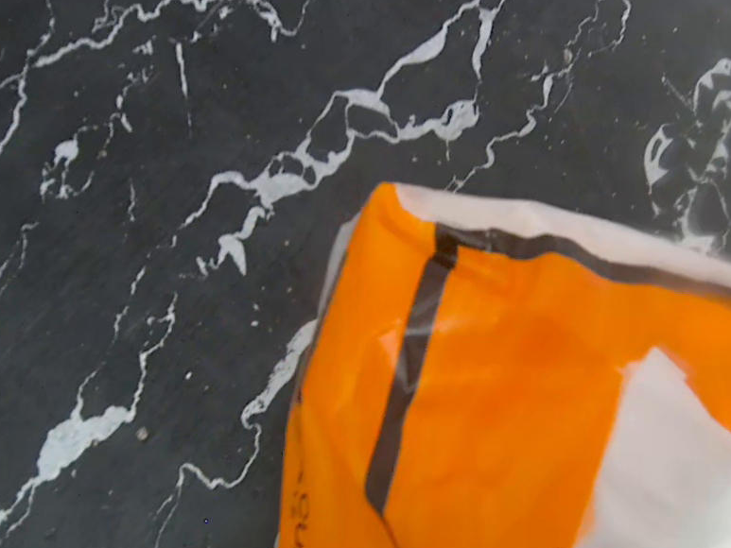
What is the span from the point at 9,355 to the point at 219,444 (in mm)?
63

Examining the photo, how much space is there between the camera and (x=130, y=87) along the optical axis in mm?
234

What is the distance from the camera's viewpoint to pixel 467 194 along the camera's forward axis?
240mm

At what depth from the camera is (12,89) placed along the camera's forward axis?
0.230m

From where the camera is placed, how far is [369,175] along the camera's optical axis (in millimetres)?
237

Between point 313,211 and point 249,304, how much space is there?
0.122 feet

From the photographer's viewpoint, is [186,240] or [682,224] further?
[682,224]

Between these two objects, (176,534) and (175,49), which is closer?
(176,534)

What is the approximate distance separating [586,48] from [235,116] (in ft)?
0.474

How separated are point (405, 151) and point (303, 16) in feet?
0.192

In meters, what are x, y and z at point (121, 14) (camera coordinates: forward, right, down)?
(0.240, -0.077, -0.080)

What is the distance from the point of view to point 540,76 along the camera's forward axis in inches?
10.06

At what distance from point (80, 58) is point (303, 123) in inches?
2.76

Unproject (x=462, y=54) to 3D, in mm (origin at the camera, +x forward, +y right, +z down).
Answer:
(253, 40, -81)

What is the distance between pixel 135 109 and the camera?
0.764 feet

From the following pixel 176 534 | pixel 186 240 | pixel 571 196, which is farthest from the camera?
pixel 571 196

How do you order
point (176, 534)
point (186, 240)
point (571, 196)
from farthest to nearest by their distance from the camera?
point (571, 196) → point (186, 240) → point (176, 534)

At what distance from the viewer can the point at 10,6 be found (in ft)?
0.778

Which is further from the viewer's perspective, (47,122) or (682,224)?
(682,224)

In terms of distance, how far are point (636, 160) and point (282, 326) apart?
15.6cm

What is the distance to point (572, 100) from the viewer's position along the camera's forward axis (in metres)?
0.255

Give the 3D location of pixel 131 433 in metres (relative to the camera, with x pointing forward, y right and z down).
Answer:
(0.209, -0.067, 0.046)

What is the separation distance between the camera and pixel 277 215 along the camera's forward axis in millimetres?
230
